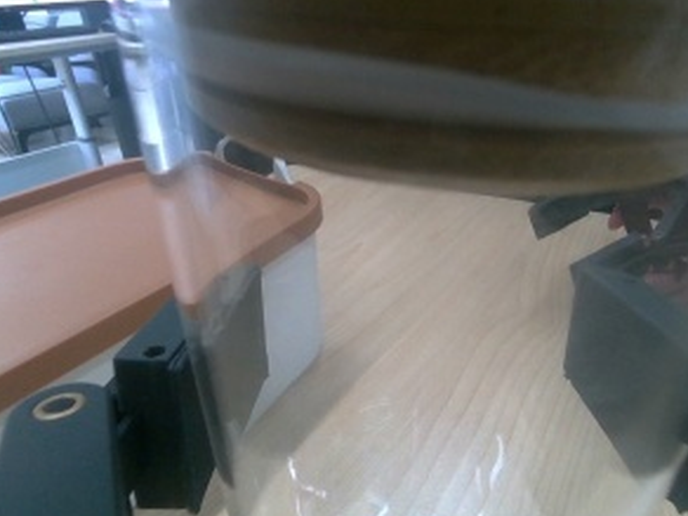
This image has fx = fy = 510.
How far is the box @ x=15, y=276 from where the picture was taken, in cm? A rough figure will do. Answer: ~24 cm.
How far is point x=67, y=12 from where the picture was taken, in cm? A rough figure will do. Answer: ~177 cm.
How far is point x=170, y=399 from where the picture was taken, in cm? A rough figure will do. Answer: ~8 cm.
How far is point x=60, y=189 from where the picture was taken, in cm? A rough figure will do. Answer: ~33 cm.
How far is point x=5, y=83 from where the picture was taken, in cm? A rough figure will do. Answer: ~260 cm.
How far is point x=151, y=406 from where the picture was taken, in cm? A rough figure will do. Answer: ~8 cm.
